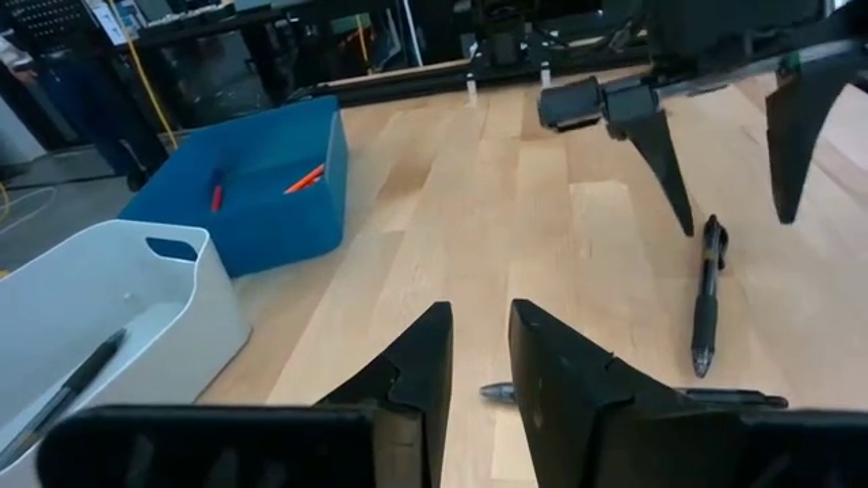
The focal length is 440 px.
Operator: the move, not forward, that aims the claw at the black pen near 83,377?
A) right: 26.0 cm, then up: 13.4 cm
B) left: 26.0 cm, then up: 13.4 cm
C) left: 26.0 cm, then down: 13.4 cm
D) right: 26.0 cm, then down: 13.4 cm
Robot: C) left: 26.0 cm, then down: 13.4 cm
Operator: Need depth of the white bin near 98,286 from the camera.
A) 33.4 cm
B) 59.0 cm
Robot: A) 33.4 cm
Operator: How far forward of the tool tip is the black pen near 83,377, along the tool axis?
A) 15.8 cm
B) 31.7 cm
Robot: A) 15.8 cm
